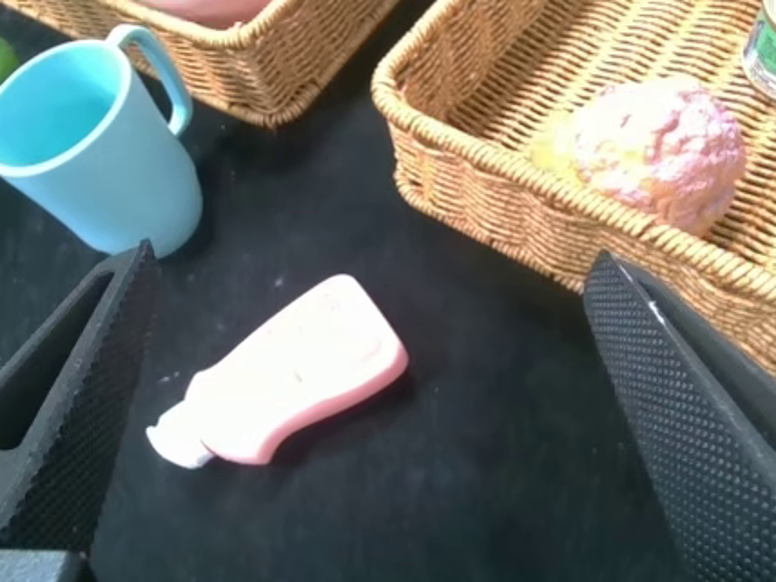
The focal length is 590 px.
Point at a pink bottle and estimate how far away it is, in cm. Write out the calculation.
Location: (287, 372)
Edge pixels: (167, 458), (381, 315)
Size in pixels = sqrt((381 - 167)**2 + (458 - 315)**2) = 257 px
Actual size ~ 11.2 cm
Distance = focal length * actual size / size in pixels = 590 * 11.2 / 257 = 25.7 cm
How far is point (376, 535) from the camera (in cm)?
23.5
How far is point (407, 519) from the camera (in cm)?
23.5
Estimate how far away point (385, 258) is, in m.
0.294
